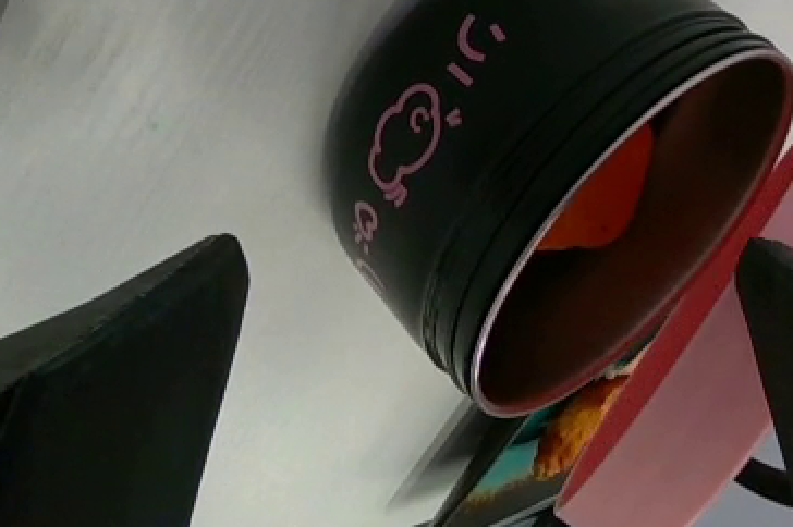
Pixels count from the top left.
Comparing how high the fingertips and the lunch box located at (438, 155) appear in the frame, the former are lower.
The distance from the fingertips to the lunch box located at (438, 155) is 4.1 cm.
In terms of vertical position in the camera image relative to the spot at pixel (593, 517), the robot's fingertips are further up.
